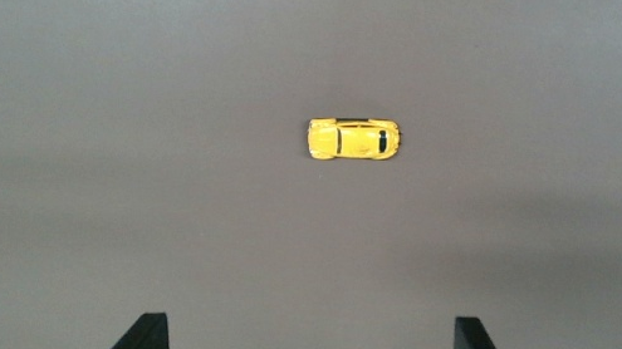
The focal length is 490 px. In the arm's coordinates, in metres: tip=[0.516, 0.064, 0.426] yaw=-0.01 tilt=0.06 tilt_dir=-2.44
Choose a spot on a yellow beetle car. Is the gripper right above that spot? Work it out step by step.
Yellow beetle car: pixel (348, 138)
Where the gripper would land: (349, 149)
Error right in the image ≈ -0.001 m
Error up in the image ≈ 0.013 m
Image right, in the arm's axes = (cos(yaw), sin(yaw)) = (cos(-0.01), sin(-0.01)) = (1.000, -0.010)
Image up, in the arm's axes = (-sin(yaw), cos(yaw)) = (0.010, 1.000)
Move = error right × image right + error up × image up = -0.001 × (1.000, -0.010) + 0.013 × (0.010, 1.000) = (-0.001, 0.013) m
Goal = tip + move = (0.516, 0.064) + (-0.001, 0.013) = (0.515, 0.077) m
Length of the move = √((-0.001)² + 0.013²) = 0.013 m
Lined up (within 0.02 m)? 0.013 < 0.02, so yes
